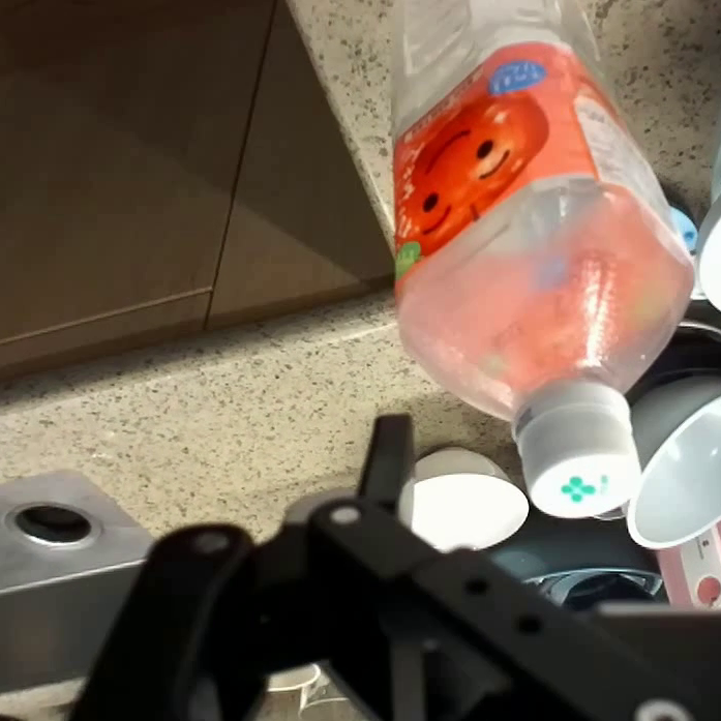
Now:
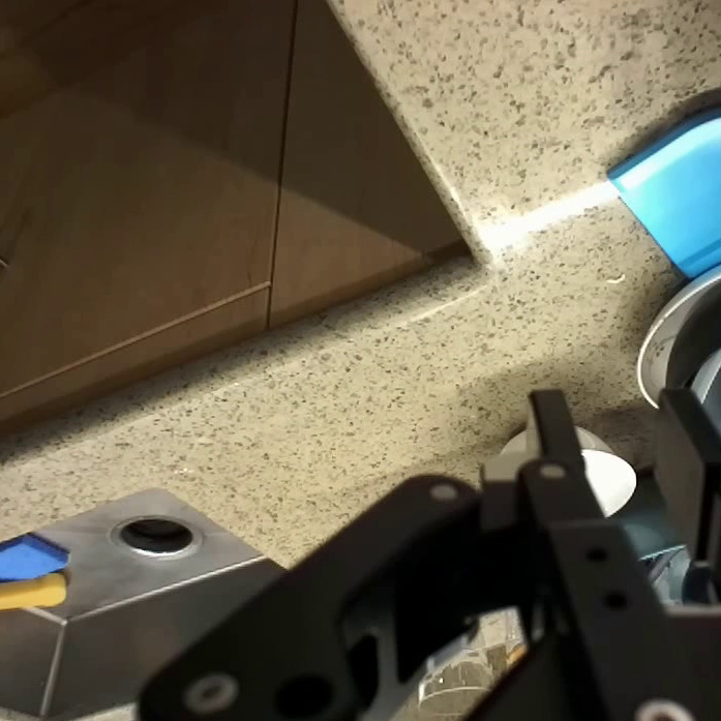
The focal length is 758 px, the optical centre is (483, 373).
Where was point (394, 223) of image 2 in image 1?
[337, 250]
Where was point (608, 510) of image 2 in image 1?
[501, 535]
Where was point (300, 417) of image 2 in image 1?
[225, 416]
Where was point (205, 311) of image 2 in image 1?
[145, 306]
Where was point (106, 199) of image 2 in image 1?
[55, 186]
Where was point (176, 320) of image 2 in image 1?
[115, 311]
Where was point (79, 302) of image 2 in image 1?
[16, 282]
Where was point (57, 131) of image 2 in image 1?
[11, 113]
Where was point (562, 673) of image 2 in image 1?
on the gripper
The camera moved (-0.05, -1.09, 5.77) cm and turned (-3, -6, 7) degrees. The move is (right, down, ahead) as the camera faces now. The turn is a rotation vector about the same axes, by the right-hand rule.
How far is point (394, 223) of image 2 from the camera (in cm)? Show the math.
In image 1: (337, 250)
Lens distortion: small
Corrected for the turn = (337, 250) rotated by (3, 6, -7) degrees = (401, 225)
Disparity in x = 401 − 394 = 7 px, too small to triangulate
Estimated depth ≈ 60.5 cm
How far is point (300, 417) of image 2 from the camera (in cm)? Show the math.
In image 1: (225, 416)
Lens distortion: small
Corrected for the turn = (225, 416) rotated by (3, 6, -7) degrees = (316, 401)
Disparity in x = 316 − 300 = 16 px
Pixels from centre = 316 − 483 = -167 px
Depth = (focal length × move right − pixels from centre × move ahead) ÷ disparity = (758 × (-0.05) − (-167) × 5.77) ÷ 16 = (-37.9 − (-963.59)) ÷ 16 = 925.69 ÷ 16 = 57.9 cm
